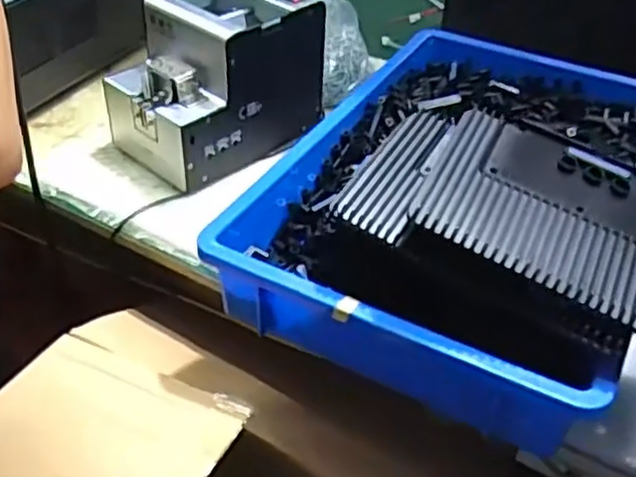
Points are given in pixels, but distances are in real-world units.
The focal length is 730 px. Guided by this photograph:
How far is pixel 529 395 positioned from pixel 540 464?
15.0 cm

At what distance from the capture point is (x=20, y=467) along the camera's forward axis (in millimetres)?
509

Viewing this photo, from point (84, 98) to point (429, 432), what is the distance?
20.43 inches

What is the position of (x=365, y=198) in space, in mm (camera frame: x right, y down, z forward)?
(30, -26, 475)

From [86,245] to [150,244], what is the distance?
103 mm

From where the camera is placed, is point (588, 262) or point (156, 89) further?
point (156, 89)

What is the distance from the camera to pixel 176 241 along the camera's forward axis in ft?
2.099

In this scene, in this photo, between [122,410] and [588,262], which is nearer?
[588,262]

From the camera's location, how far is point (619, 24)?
2.810ft

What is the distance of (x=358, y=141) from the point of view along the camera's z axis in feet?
2.190

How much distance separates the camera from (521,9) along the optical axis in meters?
0.875

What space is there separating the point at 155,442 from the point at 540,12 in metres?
0.660

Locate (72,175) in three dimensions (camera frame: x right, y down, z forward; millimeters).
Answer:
(-240, -62, 704)

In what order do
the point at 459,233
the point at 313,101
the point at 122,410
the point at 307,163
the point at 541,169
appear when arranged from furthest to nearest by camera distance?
the point at 313,101 → the point at 307,163 → the point at 122,410 → the point at 541,169 → the point at 459,233

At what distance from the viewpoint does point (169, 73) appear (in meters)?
0.664

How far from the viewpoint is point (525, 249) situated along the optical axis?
0.441 meters

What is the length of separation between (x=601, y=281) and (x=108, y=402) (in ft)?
1.171

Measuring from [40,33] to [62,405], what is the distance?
0.384 metres

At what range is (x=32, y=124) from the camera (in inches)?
30.45

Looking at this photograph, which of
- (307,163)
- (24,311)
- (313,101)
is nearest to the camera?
(307,163)

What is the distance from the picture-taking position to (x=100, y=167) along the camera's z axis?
0.713 meters

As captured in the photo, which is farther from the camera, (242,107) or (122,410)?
(242,107)

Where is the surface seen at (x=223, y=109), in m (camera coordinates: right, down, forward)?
(-0.087, -0.118, 0.668)
